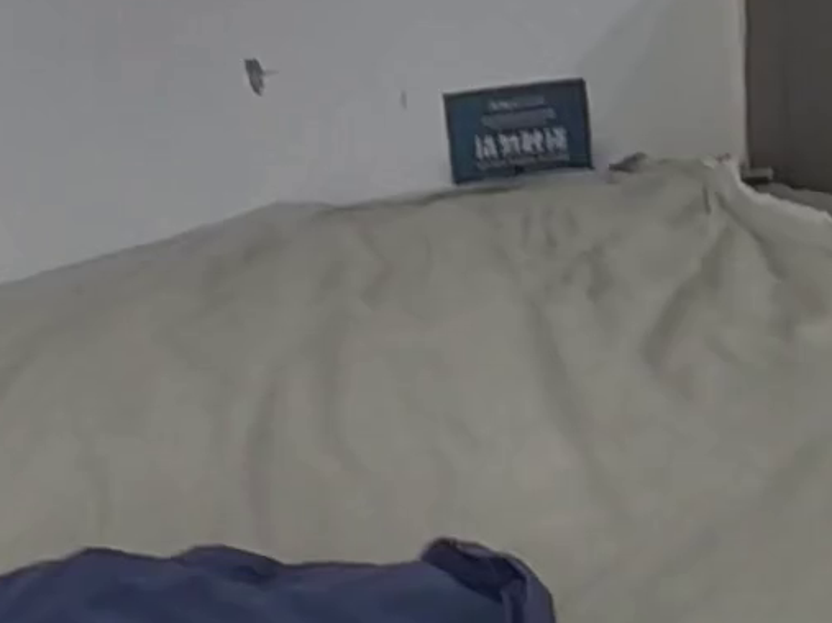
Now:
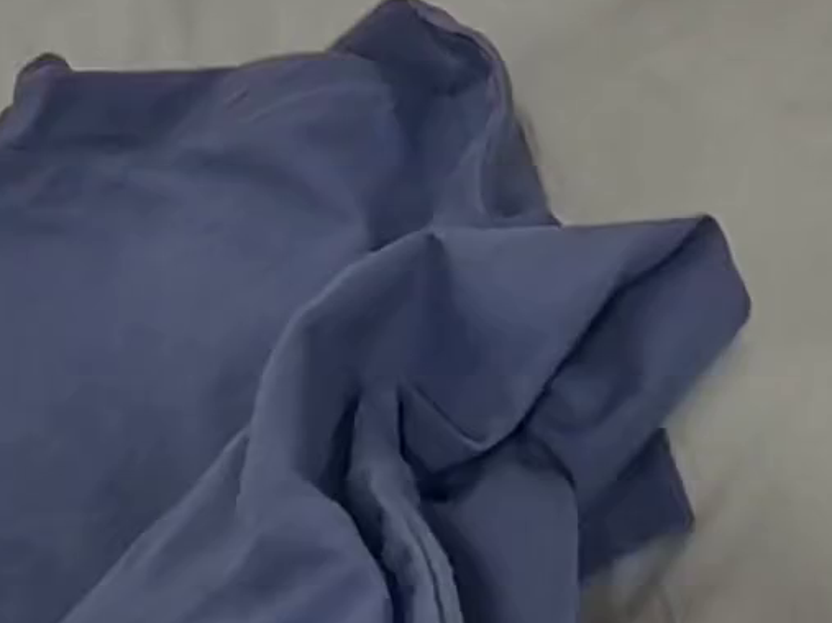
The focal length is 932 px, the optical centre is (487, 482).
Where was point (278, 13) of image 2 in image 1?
[342, 507]
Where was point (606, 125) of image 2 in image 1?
out of view
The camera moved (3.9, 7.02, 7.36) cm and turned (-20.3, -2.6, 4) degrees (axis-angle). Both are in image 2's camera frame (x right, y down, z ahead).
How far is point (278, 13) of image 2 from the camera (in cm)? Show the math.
Same point in image 1: (342, 507)
Lens distortion: too large to triangulate
Estimated depth: about 39.3 cm
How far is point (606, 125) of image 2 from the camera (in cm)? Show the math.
Same point in image 1: out of view, so can't triangulate
Estimated depth: about 28.9 cm
